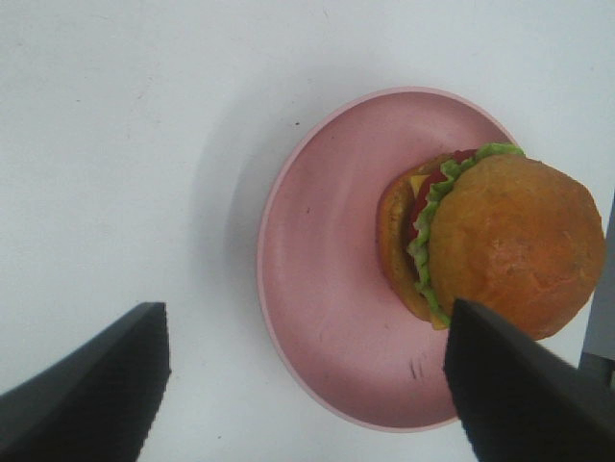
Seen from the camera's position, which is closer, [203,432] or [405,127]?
[203,432]

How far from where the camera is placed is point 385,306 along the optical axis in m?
0.308

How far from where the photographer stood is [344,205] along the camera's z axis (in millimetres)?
300

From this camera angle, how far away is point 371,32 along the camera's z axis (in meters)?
0.314

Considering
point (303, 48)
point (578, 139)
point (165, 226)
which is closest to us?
point (165, 226)

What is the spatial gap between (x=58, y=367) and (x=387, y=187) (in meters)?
0.246

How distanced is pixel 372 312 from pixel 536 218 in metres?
0.117

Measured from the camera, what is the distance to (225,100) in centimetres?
27.7

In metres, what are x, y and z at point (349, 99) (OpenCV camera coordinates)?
(0.027, -0.072, 0.307)

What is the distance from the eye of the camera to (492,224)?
235 mm

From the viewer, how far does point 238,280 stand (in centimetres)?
27.7

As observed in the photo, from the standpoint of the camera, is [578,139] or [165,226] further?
[578,139]

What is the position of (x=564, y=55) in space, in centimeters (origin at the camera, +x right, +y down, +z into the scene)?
(20.2, -12.3, 38.1)

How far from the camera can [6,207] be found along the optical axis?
0.237 meters

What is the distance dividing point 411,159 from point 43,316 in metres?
0.232

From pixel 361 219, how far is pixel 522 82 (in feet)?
0.566

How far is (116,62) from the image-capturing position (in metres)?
0.255

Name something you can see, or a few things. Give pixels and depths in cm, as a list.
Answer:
- round pink plate [326, 289]: 29.3 cm
- burger [509, 245]: 23.2 cm
